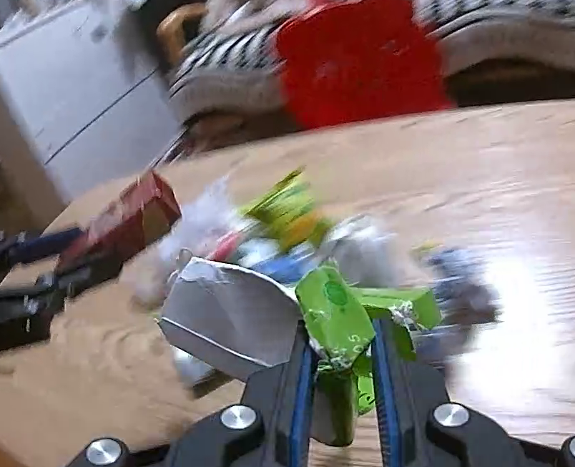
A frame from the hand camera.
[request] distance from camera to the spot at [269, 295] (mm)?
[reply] Approx. 142 millimeters
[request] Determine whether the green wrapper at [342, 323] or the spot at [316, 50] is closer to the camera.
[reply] The green wrapper at [342, 323]
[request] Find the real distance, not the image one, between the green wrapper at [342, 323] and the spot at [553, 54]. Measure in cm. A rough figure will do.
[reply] Approx. 104 centimeters
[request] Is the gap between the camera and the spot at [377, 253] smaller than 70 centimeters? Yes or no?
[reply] Yes
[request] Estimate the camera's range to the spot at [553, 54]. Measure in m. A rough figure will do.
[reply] Approx. 0.83 meters
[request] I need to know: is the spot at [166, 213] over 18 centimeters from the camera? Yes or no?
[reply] Yes
